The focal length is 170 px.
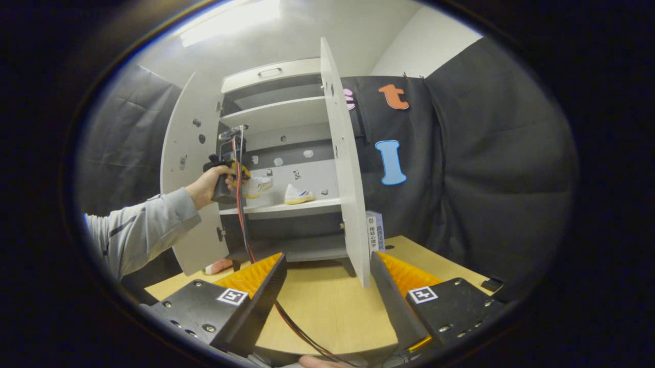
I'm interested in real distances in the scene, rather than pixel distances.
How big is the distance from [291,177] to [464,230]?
1.120 meters

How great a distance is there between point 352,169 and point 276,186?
0.610 metres

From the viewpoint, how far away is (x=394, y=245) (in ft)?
2.765

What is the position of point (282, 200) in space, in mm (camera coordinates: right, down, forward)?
(-238, 73, 821)

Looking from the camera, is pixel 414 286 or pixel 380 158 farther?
pixel 380 158

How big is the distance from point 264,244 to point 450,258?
47.12 inches

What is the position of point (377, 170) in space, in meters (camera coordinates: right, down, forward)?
(0.299, -0.116, 0.961)

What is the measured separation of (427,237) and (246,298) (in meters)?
1.217

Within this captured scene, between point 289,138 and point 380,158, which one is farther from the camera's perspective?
point 380,158

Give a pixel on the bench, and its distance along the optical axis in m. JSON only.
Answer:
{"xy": [327, 301], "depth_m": 0.399}

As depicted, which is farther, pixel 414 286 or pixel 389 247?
pixel 389 247

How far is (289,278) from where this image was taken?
0.568m

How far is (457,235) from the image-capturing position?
0.804 metres

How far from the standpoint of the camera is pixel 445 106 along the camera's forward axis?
0.803 meters

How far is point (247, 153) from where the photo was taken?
793 mm

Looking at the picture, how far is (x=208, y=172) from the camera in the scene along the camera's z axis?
30.7 cm

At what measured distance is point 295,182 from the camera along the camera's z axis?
827 millimetres

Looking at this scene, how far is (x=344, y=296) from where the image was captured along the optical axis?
1.388ft
